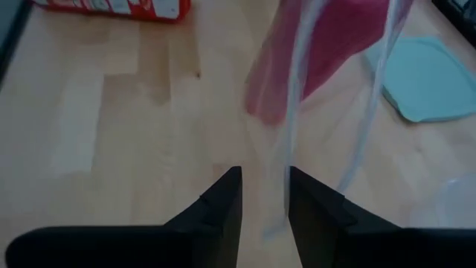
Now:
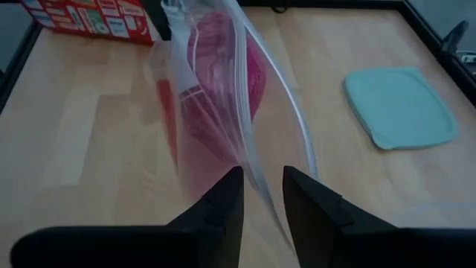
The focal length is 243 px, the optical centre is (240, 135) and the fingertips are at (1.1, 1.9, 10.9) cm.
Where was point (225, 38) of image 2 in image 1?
out of view
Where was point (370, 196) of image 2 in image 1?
[401, 171]
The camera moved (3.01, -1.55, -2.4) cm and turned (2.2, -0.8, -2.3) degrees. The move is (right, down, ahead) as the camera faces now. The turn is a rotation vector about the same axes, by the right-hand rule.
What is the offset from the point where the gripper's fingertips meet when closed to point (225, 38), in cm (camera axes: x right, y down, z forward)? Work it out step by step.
In image 1: out of view, so can't triangulate
Depth ≈ 11.5 cm
Right of the camera = (x − centre x) × depth ÷ focal length = (225 − 240) × 11.5 ÷ 243 = -0.7 cm
Down from the camera = (y − centre y) × depth ÷ focal length = (38 − 135) × 11.5 ÷ 243 = -4.6 cm
Offset = (right, down, depth) − fingertips = (-0.7, -4.6, 11.5) − (1.1, 1.9, 10.9) = (-1.8, -6.5, 0.6) cm
Between the fingers? no
